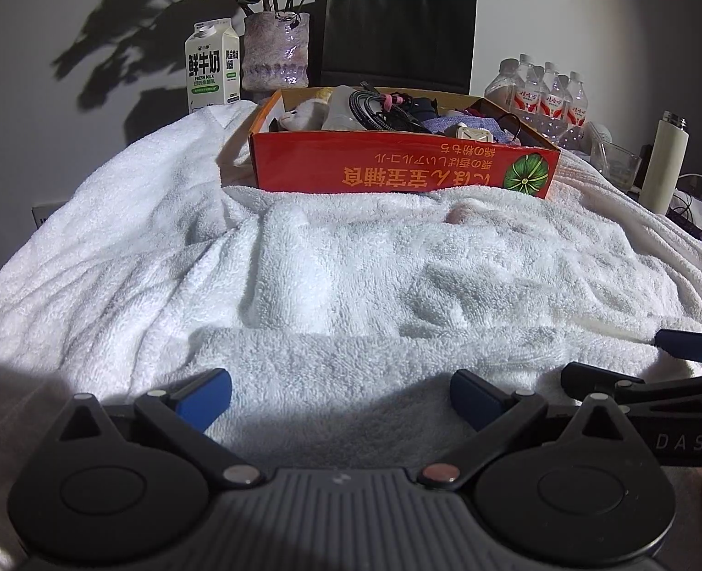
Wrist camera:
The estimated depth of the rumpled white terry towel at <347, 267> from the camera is 21.7 cm.
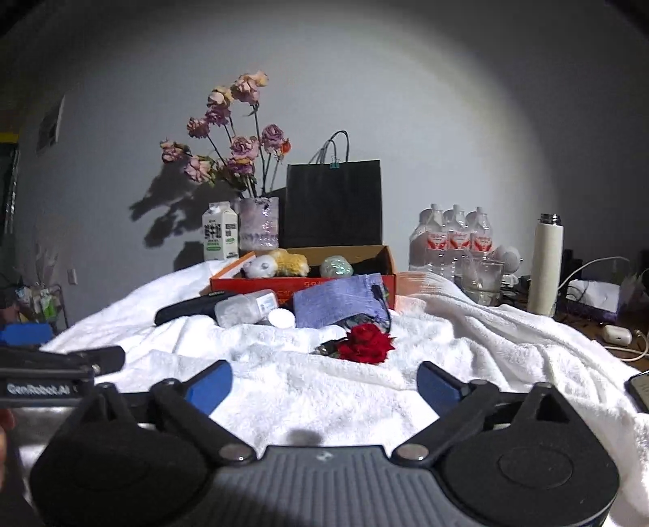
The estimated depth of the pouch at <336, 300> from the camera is 43.9 cm.
